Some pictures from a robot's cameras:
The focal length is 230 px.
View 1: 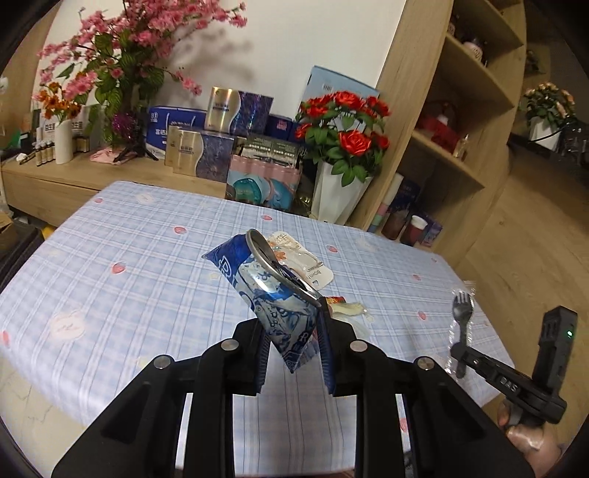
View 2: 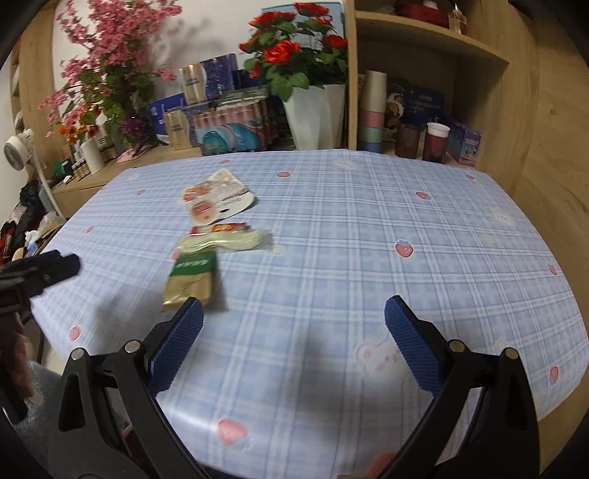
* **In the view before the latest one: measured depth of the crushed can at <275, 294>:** 3.7 inches
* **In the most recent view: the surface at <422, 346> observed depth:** 2.8 inches
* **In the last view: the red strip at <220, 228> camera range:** 11.9 inches
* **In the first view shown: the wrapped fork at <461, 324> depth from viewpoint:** 7.9 inches
